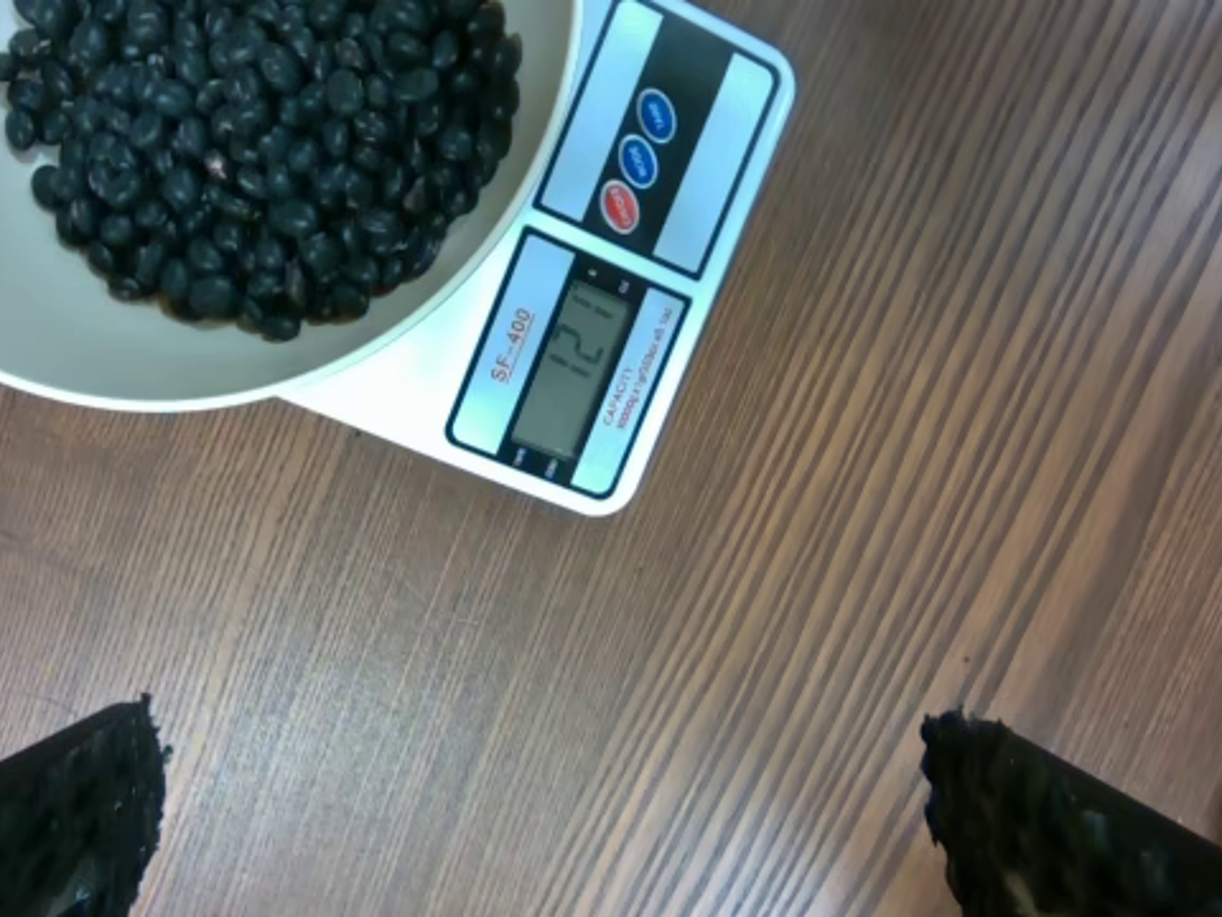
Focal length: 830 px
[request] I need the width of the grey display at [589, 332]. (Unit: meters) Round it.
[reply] approx. 0.02 meters
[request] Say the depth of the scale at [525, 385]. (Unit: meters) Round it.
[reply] approx. 0.25 meters
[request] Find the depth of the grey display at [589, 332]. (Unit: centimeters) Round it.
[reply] approx. 25 centimeters
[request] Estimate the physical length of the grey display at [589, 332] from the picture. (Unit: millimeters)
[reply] approx. 52 millimeters
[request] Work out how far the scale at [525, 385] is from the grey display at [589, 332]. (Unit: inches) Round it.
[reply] approx. 1 inch
